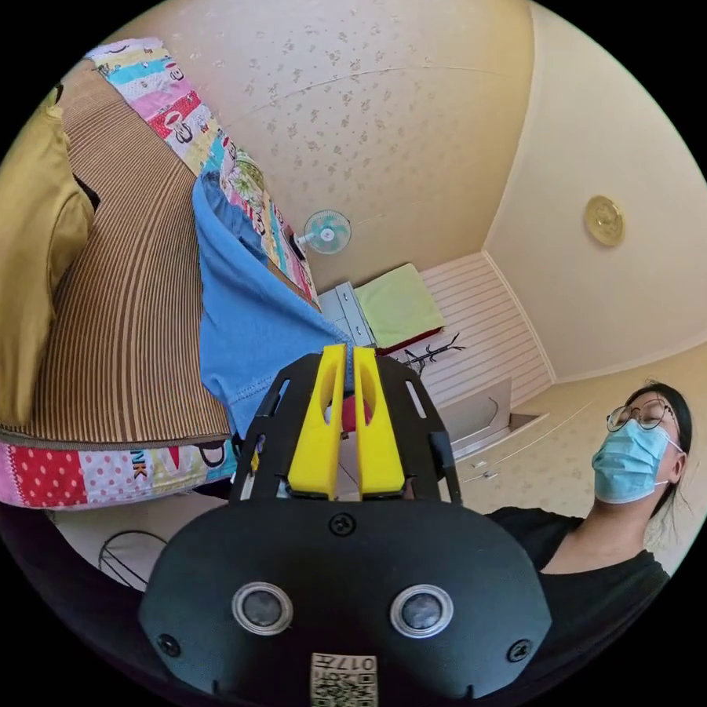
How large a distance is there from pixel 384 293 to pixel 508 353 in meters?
2.230

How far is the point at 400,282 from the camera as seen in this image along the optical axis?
3.295m

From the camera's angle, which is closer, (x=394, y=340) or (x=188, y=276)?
(x=188, y=276)

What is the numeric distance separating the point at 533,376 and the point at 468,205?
2.834 meters

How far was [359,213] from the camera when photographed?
7.340 feet

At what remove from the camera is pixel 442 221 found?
2633 mm

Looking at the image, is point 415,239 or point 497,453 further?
point 415,239

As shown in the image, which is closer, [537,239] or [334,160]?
[334,160]

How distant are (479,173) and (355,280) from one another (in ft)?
7.693

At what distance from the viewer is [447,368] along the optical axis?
3.223m

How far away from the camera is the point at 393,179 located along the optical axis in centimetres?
188.1

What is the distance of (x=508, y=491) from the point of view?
112.5cm

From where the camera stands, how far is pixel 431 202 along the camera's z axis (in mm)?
2287

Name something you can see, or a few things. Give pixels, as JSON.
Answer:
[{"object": "cloth", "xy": [242, 313]}, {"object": "striped mat", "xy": [122, 305]}]

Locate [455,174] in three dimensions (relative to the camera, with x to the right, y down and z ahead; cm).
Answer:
(118.3, -206.3, 190.6)

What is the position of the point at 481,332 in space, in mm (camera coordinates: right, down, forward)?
(2054, -338, 3218)

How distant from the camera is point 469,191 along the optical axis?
2163 millimetres

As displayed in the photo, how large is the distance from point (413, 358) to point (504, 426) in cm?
192.8
